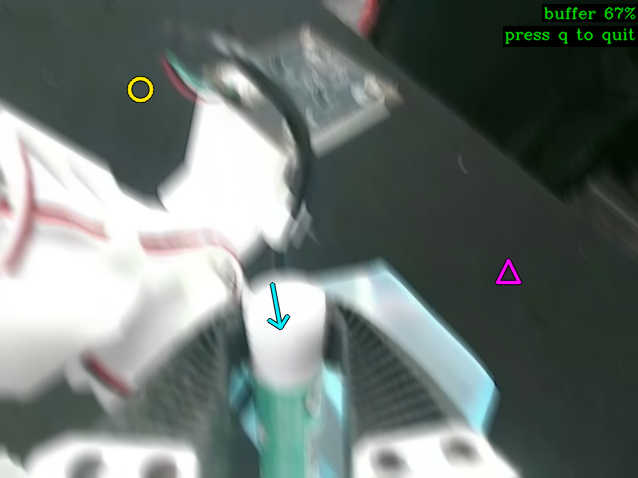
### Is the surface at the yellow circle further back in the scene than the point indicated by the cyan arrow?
Yes

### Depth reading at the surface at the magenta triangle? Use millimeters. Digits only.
394

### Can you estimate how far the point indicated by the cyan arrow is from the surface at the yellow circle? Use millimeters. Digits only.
396

